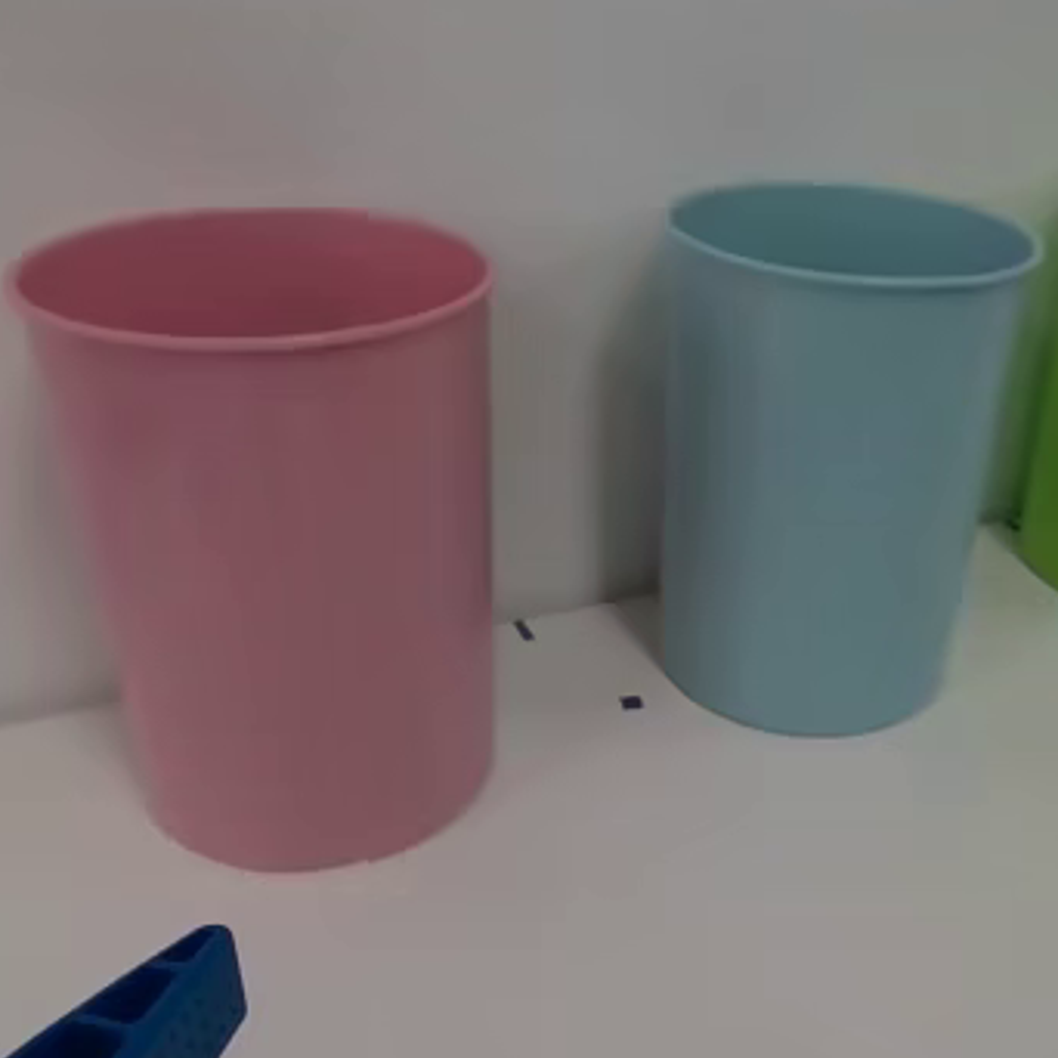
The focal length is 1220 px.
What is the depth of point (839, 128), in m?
0.599
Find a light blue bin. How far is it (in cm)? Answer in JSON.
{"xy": [836, 465], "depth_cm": 50.8}
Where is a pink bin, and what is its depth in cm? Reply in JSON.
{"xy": [267, 546], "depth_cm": 41.0}
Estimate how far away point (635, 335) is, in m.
0.607
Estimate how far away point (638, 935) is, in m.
0.470
